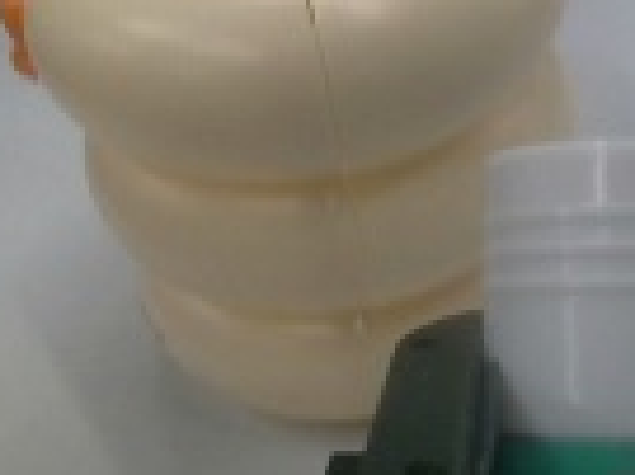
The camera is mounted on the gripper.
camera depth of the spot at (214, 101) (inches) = 6.8
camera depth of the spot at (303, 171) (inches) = 7.0
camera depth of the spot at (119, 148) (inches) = 7.6
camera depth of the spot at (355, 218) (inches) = 7.3
